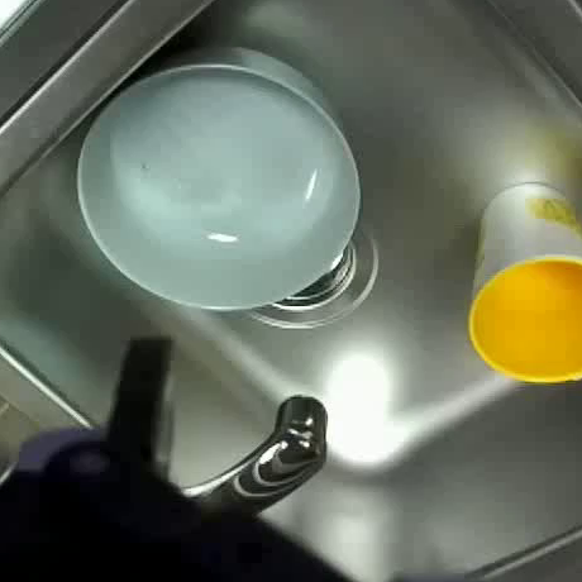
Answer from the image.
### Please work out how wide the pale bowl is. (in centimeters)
18.2 centimetres

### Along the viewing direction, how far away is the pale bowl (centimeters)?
63.9 centimetres

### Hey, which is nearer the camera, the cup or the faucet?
the faucet

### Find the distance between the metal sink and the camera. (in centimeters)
57.7 centimetres

